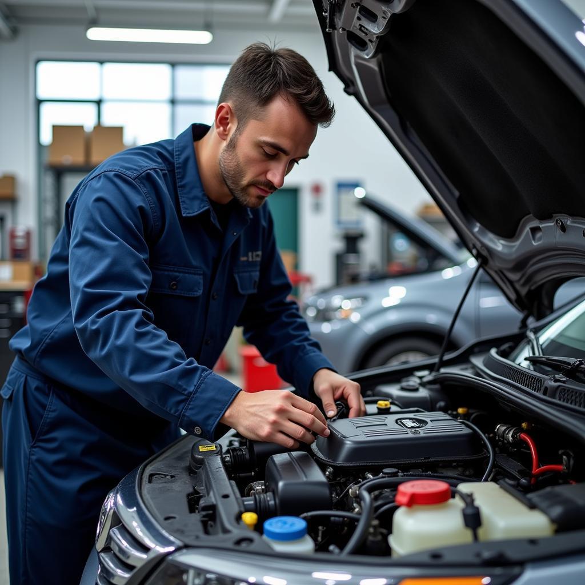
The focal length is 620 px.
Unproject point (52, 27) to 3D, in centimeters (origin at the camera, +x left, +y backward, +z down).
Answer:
(356, -929, -394)

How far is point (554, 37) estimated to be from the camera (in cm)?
95

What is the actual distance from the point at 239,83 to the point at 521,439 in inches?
40.3

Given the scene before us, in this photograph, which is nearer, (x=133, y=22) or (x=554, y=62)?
(x=554, y=62)

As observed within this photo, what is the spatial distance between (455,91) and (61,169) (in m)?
8.28

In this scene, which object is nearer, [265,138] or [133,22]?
[265,138]

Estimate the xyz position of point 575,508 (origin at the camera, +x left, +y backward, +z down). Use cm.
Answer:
(-42, -92, 32)

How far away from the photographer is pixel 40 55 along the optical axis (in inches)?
365

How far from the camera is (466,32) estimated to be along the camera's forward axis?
4.00 feet

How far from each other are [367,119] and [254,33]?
86.5 inches

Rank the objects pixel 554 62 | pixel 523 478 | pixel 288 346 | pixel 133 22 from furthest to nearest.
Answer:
1. pixel 133 22
2. pixel 288 346
3. pixel 523 478
4. pixel 554 62

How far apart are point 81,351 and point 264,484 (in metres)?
0.57

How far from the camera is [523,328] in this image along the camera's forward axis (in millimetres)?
1907

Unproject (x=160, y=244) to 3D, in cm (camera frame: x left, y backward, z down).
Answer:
(31, -147, -11)

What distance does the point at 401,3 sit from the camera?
1.27 m

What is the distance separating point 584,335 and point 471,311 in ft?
8.40

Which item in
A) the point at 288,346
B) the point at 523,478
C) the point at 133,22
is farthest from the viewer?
the point at 133,22

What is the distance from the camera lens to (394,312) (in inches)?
163

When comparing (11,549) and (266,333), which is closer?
(11,549)

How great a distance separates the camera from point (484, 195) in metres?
1.65

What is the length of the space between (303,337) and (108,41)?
892 centimetres

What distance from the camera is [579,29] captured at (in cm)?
97

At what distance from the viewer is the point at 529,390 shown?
4.20ft
